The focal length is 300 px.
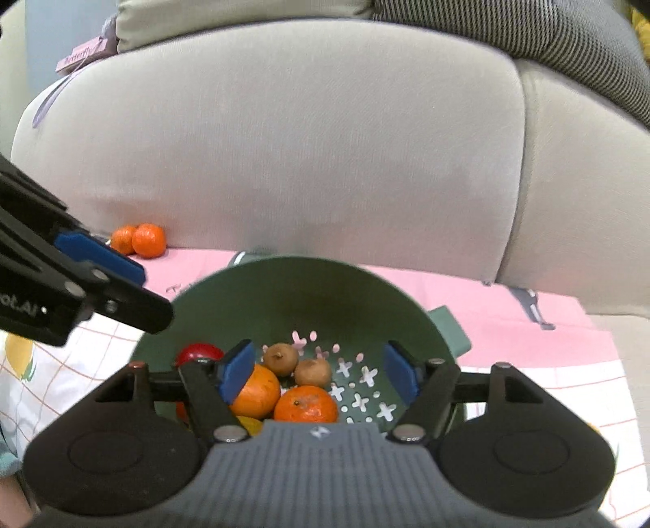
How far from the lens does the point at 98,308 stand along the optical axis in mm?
100

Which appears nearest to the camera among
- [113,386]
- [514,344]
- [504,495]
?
[504,495]

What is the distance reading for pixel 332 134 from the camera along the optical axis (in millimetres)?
272

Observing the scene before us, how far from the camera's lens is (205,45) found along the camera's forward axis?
262 mm

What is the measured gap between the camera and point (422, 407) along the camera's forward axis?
0.229 feet

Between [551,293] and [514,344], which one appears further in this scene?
[551,293]

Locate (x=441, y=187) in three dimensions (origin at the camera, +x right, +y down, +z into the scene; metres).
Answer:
(0.122, -0.089, 0.273)

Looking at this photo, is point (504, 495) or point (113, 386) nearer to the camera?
point (504, 495)

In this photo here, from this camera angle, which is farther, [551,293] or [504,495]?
[551,293]

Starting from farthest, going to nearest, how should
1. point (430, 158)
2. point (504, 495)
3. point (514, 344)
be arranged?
point (430, 158), point (514, 344), point (504, 495)

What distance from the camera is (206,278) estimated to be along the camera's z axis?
0.661 ft

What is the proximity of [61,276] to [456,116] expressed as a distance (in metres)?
0.318

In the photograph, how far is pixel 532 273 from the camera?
0.285 meters

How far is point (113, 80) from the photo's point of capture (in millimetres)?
287

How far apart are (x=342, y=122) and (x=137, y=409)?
28.2 centimetres

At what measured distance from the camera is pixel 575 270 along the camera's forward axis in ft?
0.882

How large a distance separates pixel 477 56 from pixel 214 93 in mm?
282

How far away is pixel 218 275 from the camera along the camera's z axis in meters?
0.203

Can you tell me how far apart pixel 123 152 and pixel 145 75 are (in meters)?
0.104

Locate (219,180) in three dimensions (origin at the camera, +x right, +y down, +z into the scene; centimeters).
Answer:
(-10.3, -10.6, 30.8)

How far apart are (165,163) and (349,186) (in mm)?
211

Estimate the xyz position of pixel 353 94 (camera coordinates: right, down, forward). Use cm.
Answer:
(3.6, -17.6, 25.5)

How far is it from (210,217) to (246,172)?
0.219 feet
